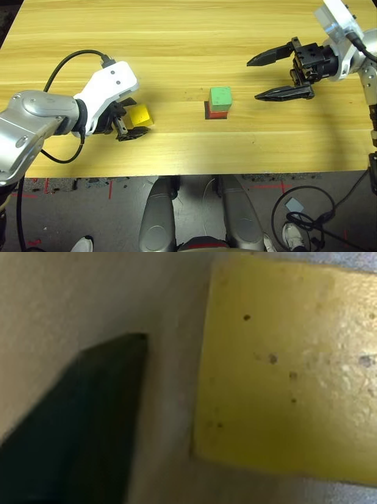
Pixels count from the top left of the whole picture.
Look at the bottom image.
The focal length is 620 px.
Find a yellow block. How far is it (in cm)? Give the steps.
Pixel: (312, 373)
Endpoints: (296, 474), (326, 265)
Size in the image = √((326 - 296)² + (474 - 265)²) = 211 px
Physical size ≈ 3.5 cm
Distance from the camera = focal length · physical size / size in the image = 620 · 3.5 / 211 = 10.3 cm
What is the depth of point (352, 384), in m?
0.104
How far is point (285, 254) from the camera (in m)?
0.138
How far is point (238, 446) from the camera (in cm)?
10.5
